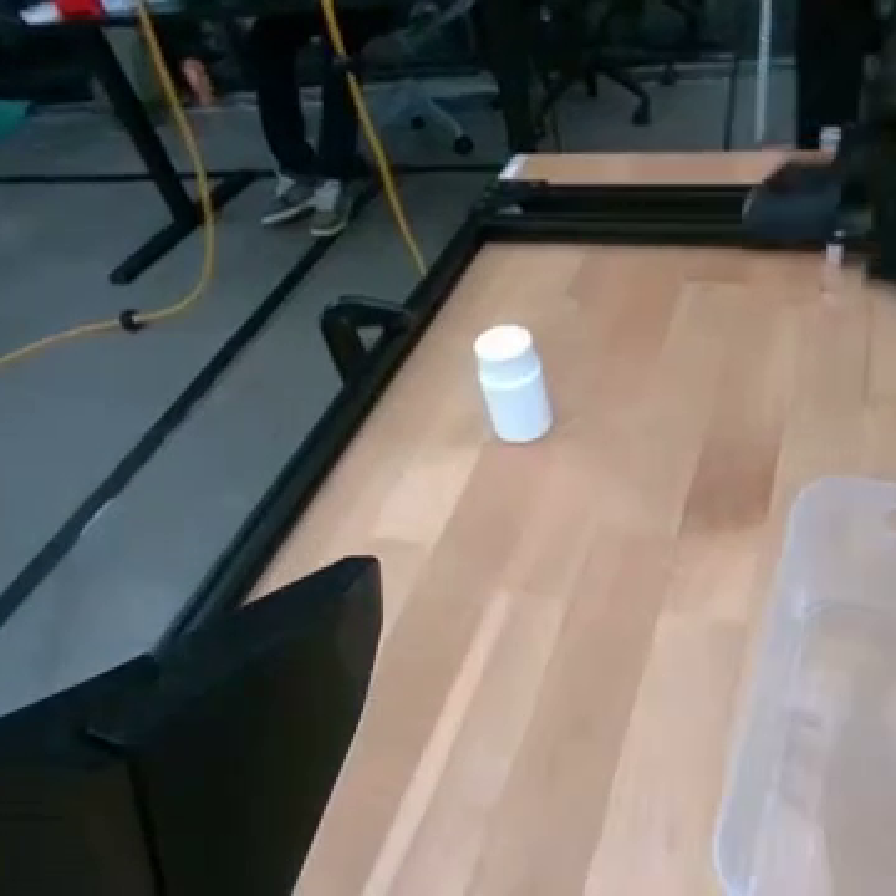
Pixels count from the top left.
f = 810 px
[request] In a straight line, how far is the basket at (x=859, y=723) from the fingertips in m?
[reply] 0.303 meters.
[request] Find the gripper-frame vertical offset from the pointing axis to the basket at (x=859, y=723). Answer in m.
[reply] 0.184 meters down.
